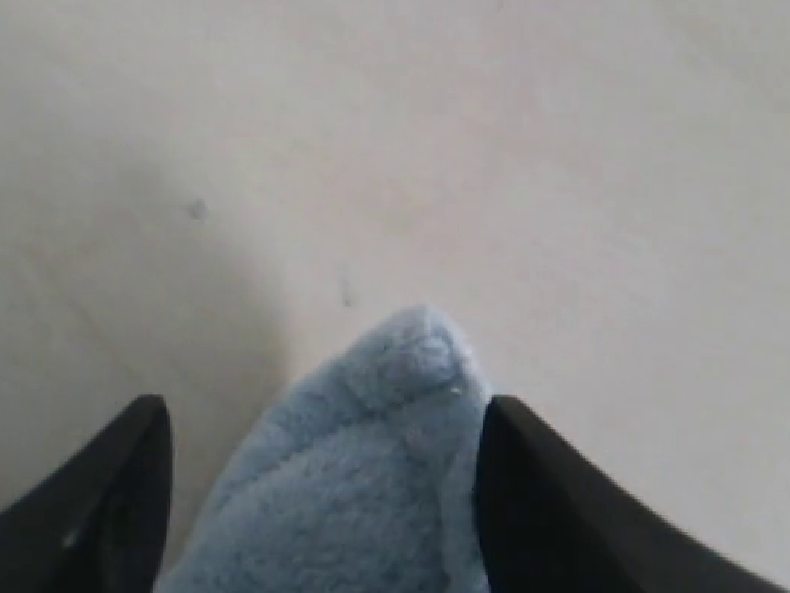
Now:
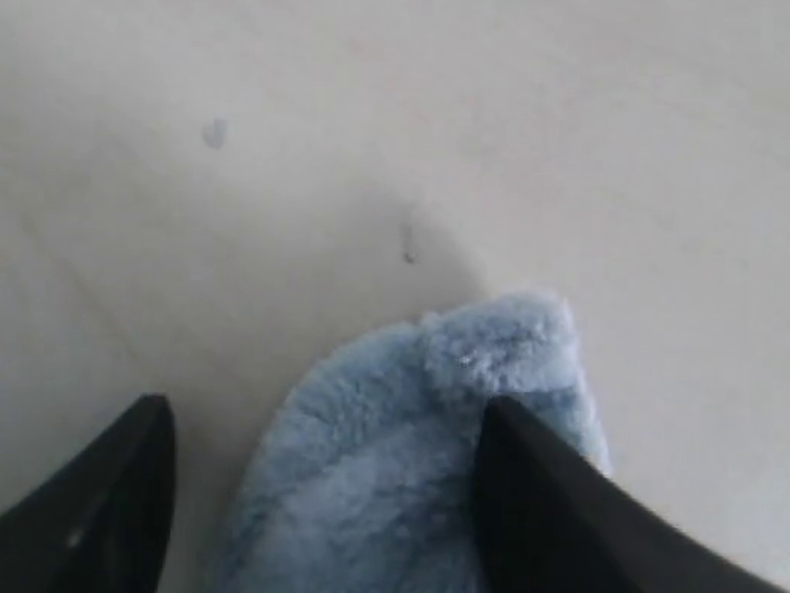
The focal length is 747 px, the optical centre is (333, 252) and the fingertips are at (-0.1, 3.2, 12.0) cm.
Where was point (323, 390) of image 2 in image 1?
[282, 403]
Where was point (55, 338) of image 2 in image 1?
[68, 360]
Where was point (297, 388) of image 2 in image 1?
[270, 406]
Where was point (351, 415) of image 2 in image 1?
[300, 423]
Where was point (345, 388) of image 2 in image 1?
[299, 403]
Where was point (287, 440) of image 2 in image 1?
[256, 443]
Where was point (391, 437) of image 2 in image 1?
[330, 438]
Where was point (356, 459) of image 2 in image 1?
[302, 456]
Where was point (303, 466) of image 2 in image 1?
[265, 461]
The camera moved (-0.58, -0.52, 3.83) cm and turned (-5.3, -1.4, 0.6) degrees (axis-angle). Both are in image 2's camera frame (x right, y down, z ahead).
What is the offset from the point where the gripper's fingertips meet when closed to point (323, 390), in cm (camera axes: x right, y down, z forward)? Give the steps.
In image 1: (282, 403)
Lens distortion: small
Corrected for the turn = (282, 403) rotated by (5.3, 1.4, -0.6) degrees = (302, 332)
Disparity in y = 332 − 390 = -58 px
Pixels from centre = 332 − 252 = 80 px
Depth = (focal length × move down − pixels from centre × move ahead) ÷ disparity = (747 × (-0.52) − 80 × 3.83) ÷ (-58) = (-388.44 − 306.4) ÷ (-58) = -694.84 ÷ (-58) = 12.0 cm
Right of the camera = (x − centre x) × depth ÷ focal length = (323 − 333) × 12.0 ÷ 747 = -0.2 cm
Down from the camera = (y − centre y) × depth ÷ focal length = (390 − 252) × 12.0 ÷ 747 = 2.2 cm
From the fingertips = (right, down, depth) − fingertips = (-0.2, 2.2, 12.0) − (-0.1, 3.2, 12.0) = (-0.1, -1.0, 0.0) cm
If I closed now, would that point be between the fingertips? yes
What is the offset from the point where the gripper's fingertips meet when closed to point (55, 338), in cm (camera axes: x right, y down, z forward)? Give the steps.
In image 1: (68, 360)
Lens distortion: small
Corrected for the turn = (68, 360) rotated by (5.3, 1.4, -0.6) degrees = (91, 292)
Disparity in y = 292 − 338 = -46 px
Pixels from centre = 292 − 252 = 40 px
Depth = (focal length × move down − pixels from centre × move ahead) ÷ disparity = (747 × (-0.52) − 40 × 3.83) ÷ (-46) = (-388.44 − 153.2) ÷ (-46) = -541.64 ÷ (-46) = 11.8 cm
Right of the camera = (x − centre x) × depth ÷ focal length = (55 − 333) × 11.8 ÷ 747 = -4.4 cm
Down from the camera = (y − centre y) × depth ÷ focal length = (338 − 252) × 11.8 ÷ 747 = 1.4 cm
From the fingertips = (right, down, depth) − fingertips = (-4.4, 1.4, 11.8) − (-0.1, 3.2, 12.0) = (-4.3, -1.8, -0.2) cm
If I closed now, would that point be between the fingertips? maybe
